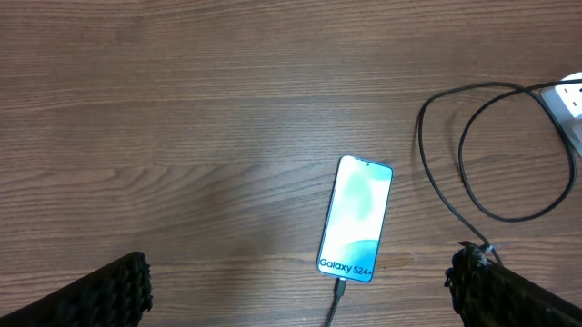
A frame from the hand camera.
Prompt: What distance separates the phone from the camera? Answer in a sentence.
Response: Its depth is about 15.5 inches.

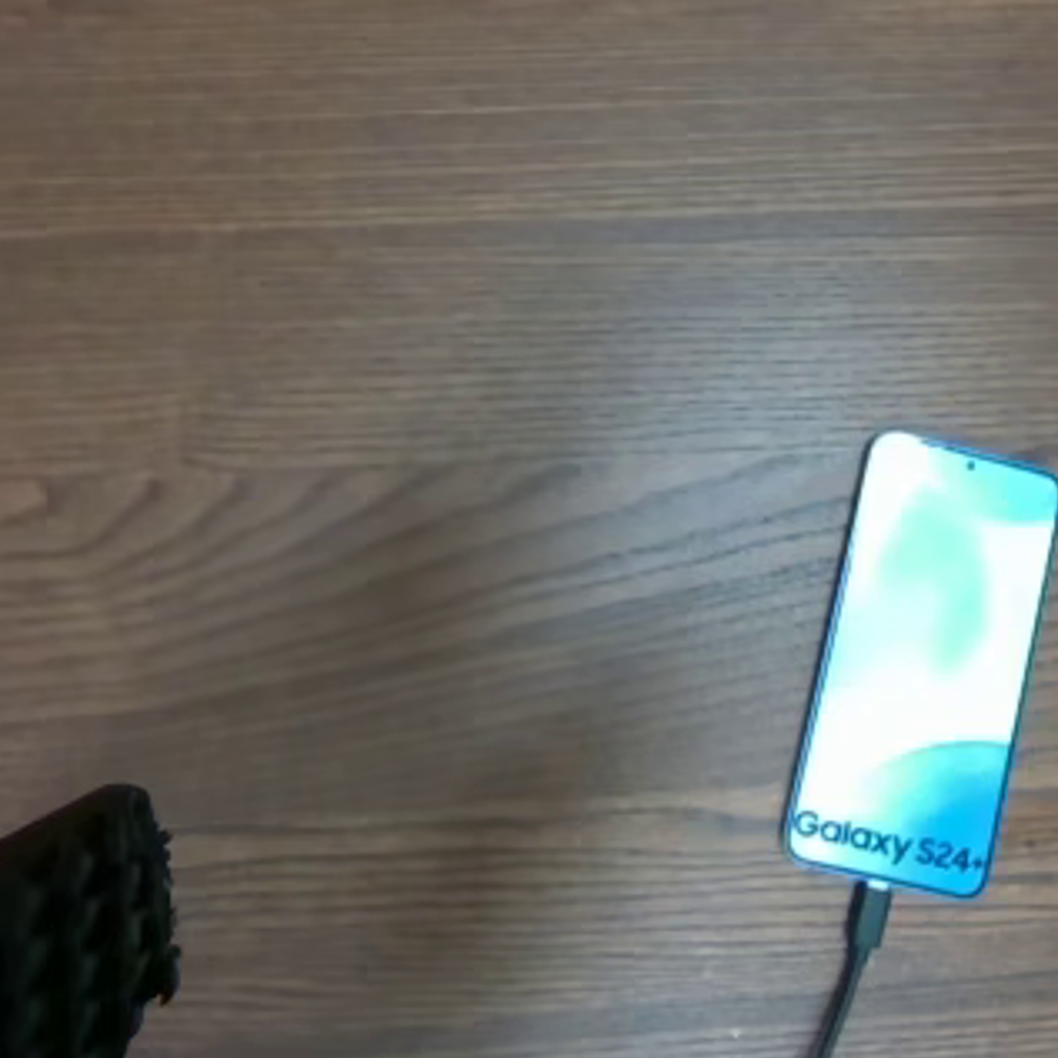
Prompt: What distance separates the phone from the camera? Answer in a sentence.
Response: Its depth is about 15.5 inches.

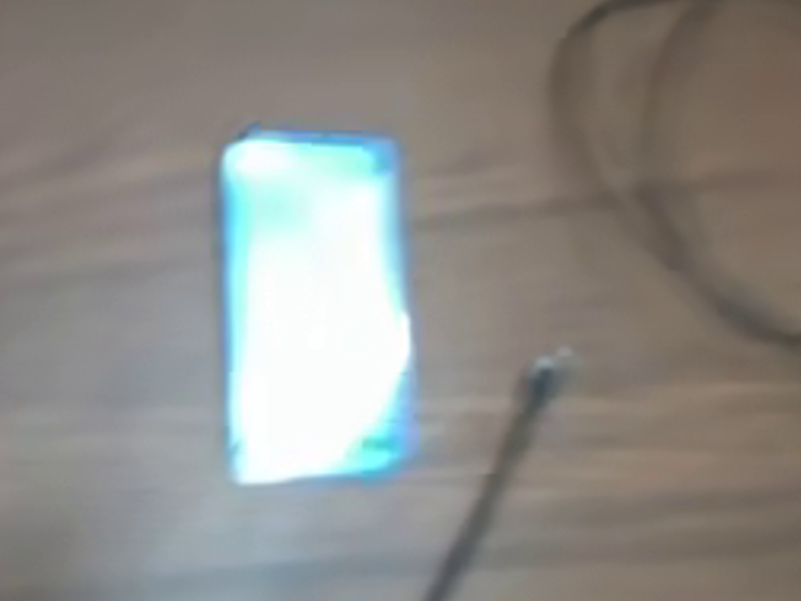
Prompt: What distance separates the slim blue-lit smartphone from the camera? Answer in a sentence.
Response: Its depth is about 18.4 inches.

